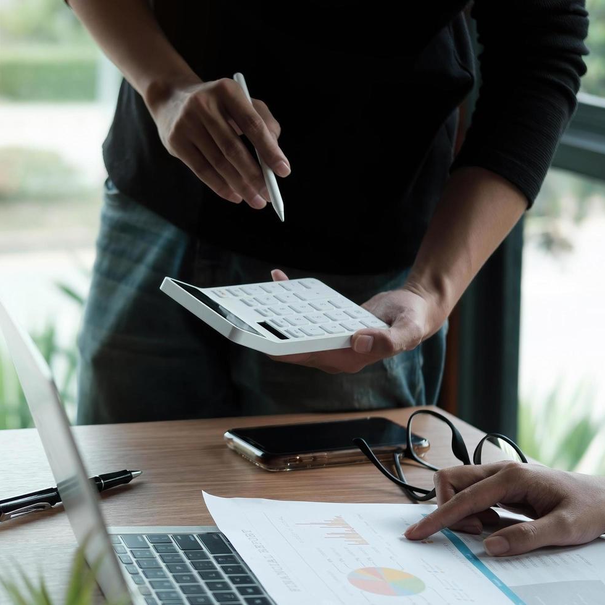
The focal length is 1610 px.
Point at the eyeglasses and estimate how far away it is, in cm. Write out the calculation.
Location: (423, 463)
Edges: (374, 465), (513, 441)
Apparent size = sqrt((513 - 374)**2 + (465 - 441)**2) = 141 px
Physical size ~ 10.5 cm
Distance = focal length * physical size / apparent size = 1610 * 10.5 / 141 = 119.9 cm
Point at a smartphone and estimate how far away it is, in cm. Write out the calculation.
Location: (320, 444)
Edges: (229, 446), (425, 439)
Apparent size = sqrt((425 - 229)**2 + (446 - 439)**2) = 196 px
Physical size ~ 15.2 cm
Distance = focal length * physical size / apparent size = 1610 * 15.2 / 196 = 124.9 cm
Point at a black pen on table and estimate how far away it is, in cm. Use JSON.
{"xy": [50, 496], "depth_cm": 112.6}
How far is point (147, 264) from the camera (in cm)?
139.2
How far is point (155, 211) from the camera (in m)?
1.401
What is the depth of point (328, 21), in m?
1.375
